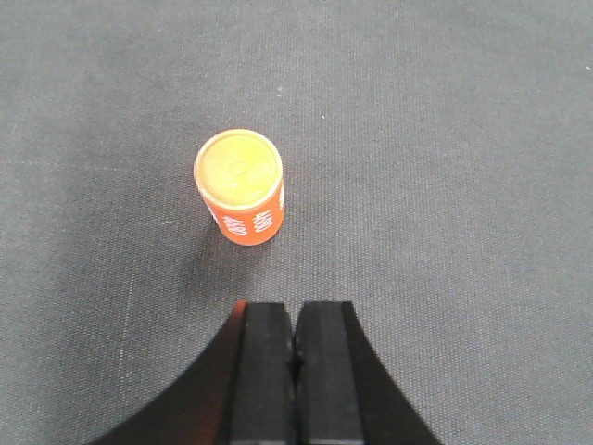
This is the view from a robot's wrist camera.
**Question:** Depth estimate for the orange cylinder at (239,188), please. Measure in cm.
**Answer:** 23.2 centimeters

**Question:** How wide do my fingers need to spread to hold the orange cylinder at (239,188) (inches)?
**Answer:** 1.7 inches

